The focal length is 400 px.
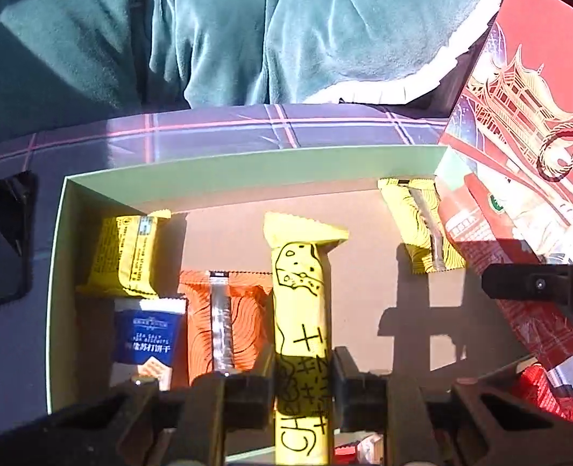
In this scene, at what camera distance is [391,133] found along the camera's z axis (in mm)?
500

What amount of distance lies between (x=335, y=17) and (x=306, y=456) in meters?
0.485

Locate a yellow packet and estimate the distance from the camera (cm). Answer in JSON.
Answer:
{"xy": [128, 257], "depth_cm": 29.0}

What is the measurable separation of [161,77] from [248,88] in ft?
0.440

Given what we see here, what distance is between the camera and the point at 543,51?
298 mm

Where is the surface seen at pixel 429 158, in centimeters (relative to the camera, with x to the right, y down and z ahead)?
(15.1, -8.0, 40.2)

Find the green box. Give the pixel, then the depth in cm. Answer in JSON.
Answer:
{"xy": [71, 257], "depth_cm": 27.5}

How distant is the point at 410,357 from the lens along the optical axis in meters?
0.286

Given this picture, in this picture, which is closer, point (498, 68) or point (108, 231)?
point (108, 231)

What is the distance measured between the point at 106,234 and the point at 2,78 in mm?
317

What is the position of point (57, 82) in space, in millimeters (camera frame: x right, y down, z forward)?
(-287, -193, 419)

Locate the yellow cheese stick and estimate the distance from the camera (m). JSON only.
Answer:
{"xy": [300, 300], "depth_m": 0.148}

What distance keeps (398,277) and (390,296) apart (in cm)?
2.3

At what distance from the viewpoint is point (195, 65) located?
0.543 metres

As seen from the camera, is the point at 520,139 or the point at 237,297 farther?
the point at 520,139

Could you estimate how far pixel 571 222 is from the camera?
336mm

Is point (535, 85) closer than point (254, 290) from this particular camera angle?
No

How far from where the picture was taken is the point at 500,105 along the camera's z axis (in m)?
0.360

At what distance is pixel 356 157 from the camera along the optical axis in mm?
374

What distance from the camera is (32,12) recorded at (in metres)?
0.395
